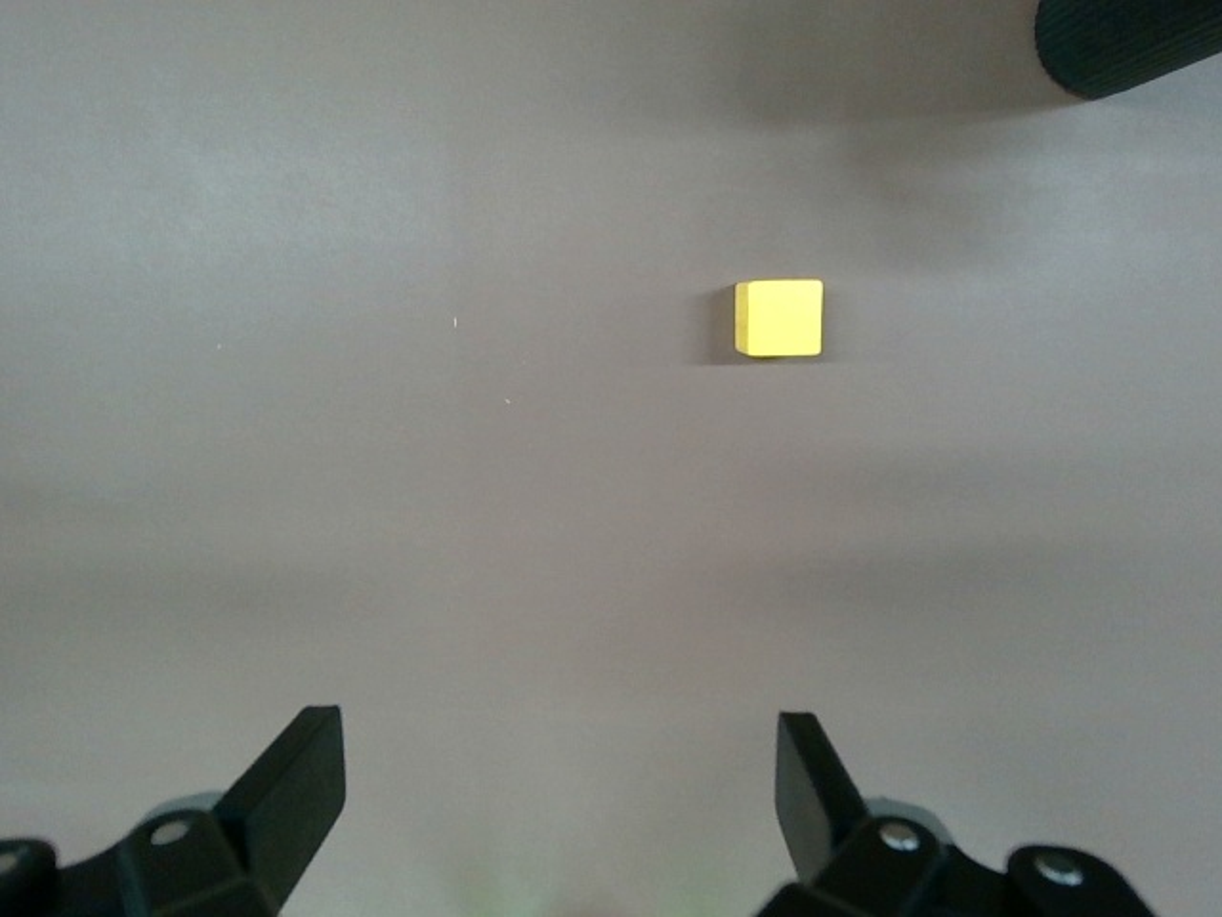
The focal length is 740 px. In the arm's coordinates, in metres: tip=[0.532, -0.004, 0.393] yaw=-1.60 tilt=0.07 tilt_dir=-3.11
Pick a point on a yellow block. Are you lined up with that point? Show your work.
Yellow block: pixel (778, 314)
Spot straight below the gripper: (593, 443)
Gap right in the picture: about 0.123 m
Gap up in the picture: about 0.094 m
Picture right, in the arm's axes = (cos(yaw), sin(yaw)) = (cos(-1.60), sin(-1.60)) = (-0.029, -1.000)
Picture up, in the arm's axes = (-sin(yaw), cos(yaw)) = (1.000, -0.029)
Move = gap right * picture right + gap up * picture up = 0.123 * (-0.029, -1.000) + 0.094 * (1.000, -0.029) = (0.090, -0.126) m
Target = tip + move = (0.532, -0.004) + (0.090, -0.126) = (0.622, -0.130) m
Distance to move = sqrt(0.090^2 + (-0.126)^2) = 0.155 m
Lined up (within 0.02 m)? 0.155 >= 0.02, so no
